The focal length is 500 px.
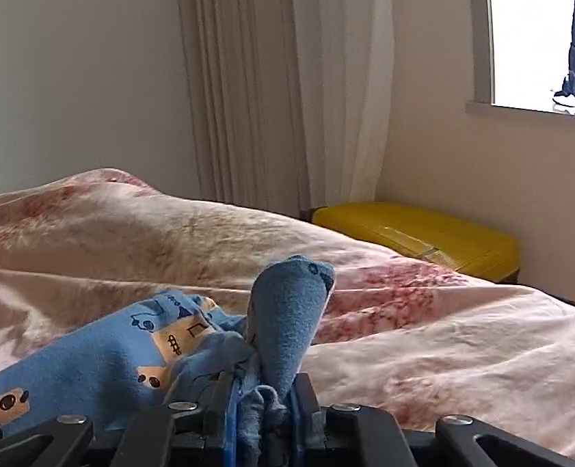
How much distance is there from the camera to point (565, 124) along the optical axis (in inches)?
53.03

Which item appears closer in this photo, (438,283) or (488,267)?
(438,283)

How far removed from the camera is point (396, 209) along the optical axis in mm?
1771

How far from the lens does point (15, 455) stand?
0.232ft

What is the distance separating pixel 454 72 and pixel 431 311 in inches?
53.13

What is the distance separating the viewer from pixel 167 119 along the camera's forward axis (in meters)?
2.255

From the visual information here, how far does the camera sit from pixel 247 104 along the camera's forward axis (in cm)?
209.4

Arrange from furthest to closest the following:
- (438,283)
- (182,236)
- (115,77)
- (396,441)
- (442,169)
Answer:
1. (115,77)
2. (442,169)
3. (182,236)
4. (438,283)
5. (396,441)

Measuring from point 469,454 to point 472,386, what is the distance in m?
0.295

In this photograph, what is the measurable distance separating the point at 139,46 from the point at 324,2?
867 millimetres

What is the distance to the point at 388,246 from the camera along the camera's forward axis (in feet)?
4.911

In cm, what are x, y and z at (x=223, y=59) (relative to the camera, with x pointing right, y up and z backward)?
(-26.9, 74.9, -209.2)

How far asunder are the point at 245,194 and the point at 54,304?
1765mm

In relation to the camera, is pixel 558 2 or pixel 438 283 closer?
pixel 438 283

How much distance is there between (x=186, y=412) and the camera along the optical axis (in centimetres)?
9.4

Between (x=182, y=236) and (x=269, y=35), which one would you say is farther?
(x=269, y=35)

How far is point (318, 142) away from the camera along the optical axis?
6.323 ft

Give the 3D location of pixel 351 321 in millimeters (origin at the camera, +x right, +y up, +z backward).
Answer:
(55, -74, -430)

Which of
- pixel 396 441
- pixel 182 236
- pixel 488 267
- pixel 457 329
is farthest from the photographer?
pixel 488 267

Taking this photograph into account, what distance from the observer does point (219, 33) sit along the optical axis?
6.780 ft

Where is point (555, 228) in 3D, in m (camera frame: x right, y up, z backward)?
(0.847, 0.026, -1.460)

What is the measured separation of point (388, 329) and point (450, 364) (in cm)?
7.1

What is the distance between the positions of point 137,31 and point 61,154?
636 mm
